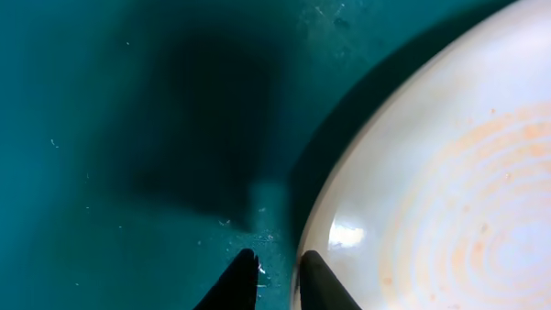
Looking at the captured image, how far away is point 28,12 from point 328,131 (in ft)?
0.297

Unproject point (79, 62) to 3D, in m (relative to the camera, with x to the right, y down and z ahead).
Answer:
(-0.056, -0.026, 0.086)

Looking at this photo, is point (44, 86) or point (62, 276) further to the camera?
point (62, 276)

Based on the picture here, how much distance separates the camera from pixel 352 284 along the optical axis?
113mm

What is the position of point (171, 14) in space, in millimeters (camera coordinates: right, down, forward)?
(-29, -39, 83)

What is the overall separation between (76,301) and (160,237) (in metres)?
0.045

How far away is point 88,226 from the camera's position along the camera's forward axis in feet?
0.336

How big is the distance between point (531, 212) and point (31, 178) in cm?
17.7

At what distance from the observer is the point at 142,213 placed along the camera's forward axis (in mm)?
102

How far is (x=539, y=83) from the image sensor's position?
0.312 ft

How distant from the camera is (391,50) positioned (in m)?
0.089

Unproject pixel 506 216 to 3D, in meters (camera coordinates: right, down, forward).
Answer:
(0.087, 0.023, 0.110)

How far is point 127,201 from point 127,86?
3.8 centimetres

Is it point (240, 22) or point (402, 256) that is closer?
point (240, 22)

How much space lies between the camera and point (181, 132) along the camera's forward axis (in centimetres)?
9.4

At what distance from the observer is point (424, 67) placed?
0.302 feet

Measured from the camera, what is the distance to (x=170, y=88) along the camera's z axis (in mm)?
89

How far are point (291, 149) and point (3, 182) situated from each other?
9.4 centimetres

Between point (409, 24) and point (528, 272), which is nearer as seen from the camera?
point (409, 24)

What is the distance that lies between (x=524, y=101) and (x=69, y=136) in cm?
14.7

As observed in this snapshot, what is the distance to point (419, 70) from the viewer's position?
92mm
